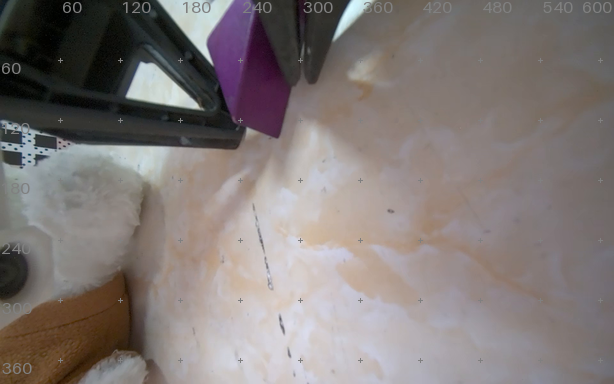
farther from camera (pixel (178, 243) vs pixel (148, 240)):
pixel (148, 240)
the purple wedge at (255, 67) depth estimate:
8.6 cm
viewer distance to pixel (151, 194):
18.3 cm
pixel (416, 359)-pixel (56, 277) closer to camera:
pixel (416, 359)
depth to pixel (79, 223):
14.9 cm
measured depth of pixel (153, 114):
8.6 cm
